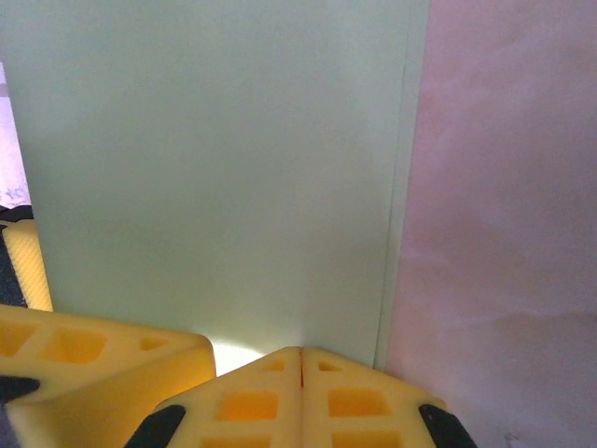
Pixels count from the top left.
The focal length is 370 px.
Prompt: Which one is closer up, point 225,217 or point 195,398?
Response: point 195,398

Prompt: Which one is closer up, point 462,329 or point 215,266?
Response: point 462,329

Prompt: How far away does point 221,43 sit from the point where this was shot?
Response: 76 millimeters

